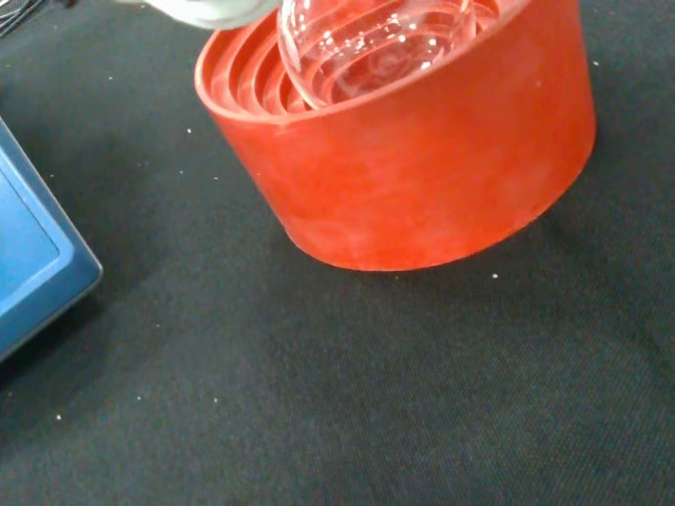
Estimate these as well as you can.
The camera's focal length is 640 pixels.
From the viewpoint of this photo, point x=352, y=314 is 0.16 meters away.
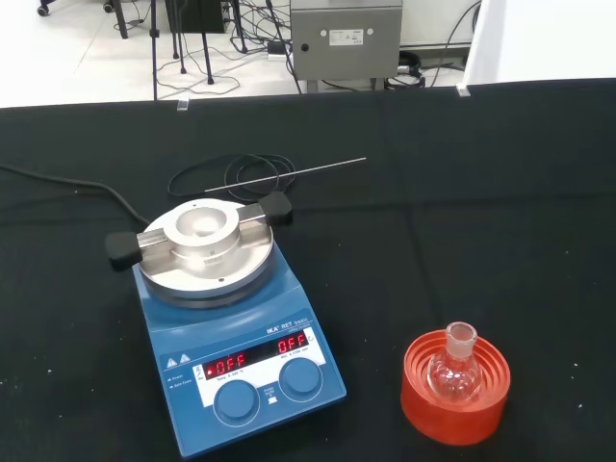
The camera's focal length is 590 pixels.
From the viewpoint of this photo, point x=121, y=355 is 0.62 meters away.
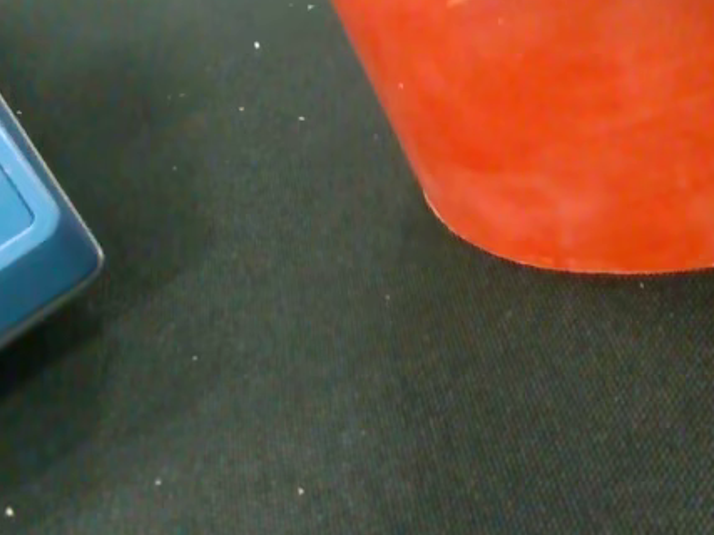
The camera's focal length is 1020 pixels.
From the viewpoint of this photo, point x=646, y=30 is 0.11 meters away.
